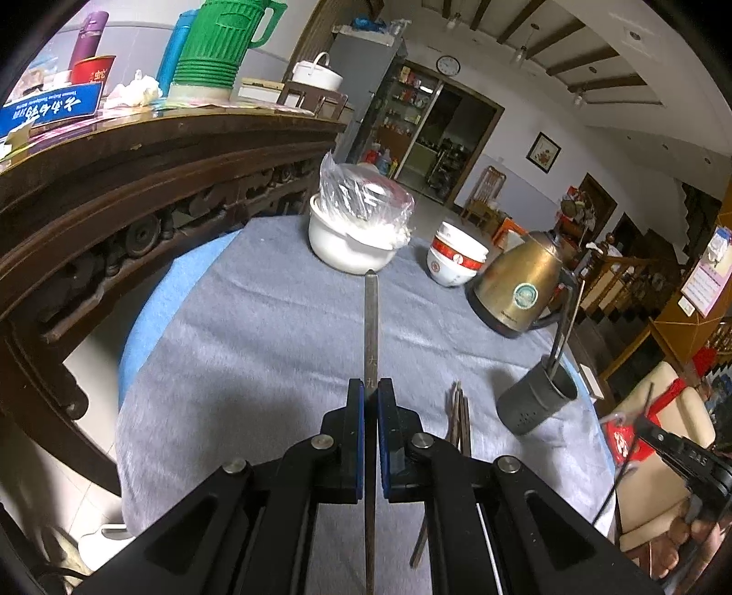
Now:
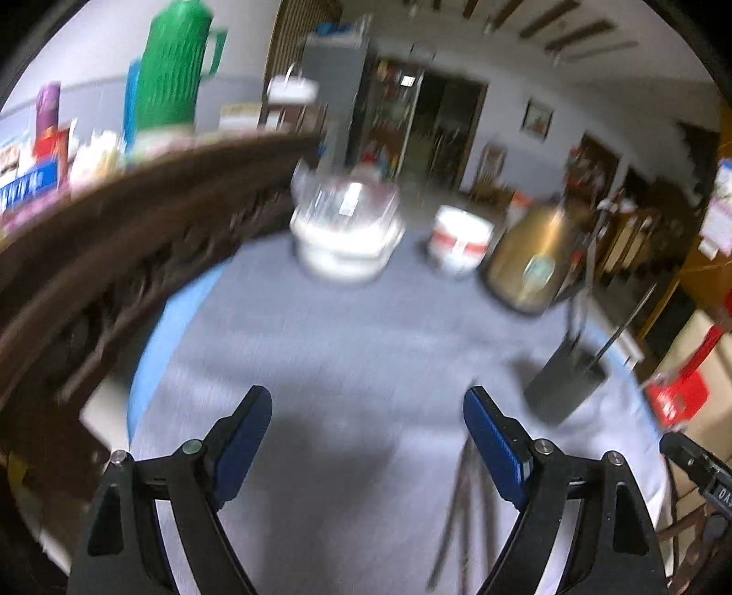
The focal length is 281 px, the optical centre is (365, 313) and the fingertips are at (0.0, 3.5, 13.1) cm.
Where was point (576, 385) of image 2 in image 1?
[544, 401]
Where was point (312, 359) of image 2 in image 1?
[315, 336]
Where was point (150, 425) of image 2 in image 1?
[148, 382]
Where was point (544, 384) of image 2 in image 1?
[516, 396]
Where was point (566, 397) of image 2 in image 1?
[534, 411]
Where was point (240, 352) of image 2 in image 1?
[247, 317]
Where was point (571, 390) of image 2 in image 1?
[540, 405]
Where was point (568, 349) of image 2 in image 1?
[547, 367]
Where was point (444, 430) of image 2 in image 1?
[429, 419]
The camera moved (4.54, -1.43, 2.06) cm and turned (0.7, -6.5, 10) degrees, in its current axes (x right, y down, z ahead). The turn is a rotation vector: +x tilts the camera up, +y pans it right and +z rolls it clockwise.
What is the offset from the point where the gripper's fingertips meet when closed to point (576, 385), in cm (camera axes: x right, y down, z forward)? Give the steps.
Match in image 1: (544, 401)
Lens distortion: too large to triangulate
Depth by eye ≈ 23.7 cm
Right of the camera ≈ 23.2 cm
Down from the camera ≈ 7.8 cm
From the fingertips = (right, down, depth) − fingertips = (23.2, 7.8, 23.7) − (0.0, 3.5, 13.1) = (23.2, 4.3, 10.6) cm
Would closing now pinch that exact spot? no
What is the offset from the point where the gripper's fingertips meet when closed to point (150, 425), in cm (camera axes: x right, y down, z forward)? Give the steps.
Match in image 1: (148, 382)
Lens distortion: too large to triangulate
Depth by eye ≈ 19.9 cm
Right of the camera ≈ -21.0 cm
Down from the camera ≈ 11.0 cm
From the fingertips = (right, down, depth) − fingertips = (-21.0, 11.0, 19.9) − (0.0, 3.5, 13.1) = (-21.0, 7.5, 6.8) cm
Would closing now pinch that exact spot? no
